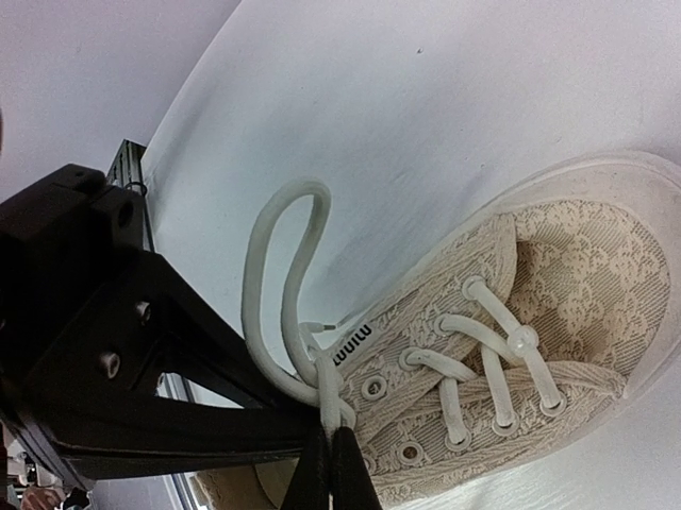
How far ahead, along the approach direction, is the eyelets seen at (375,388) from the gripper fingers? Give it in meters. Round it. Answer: 0.02 meters.
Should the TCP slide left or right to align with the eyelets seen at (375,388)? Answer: Right.
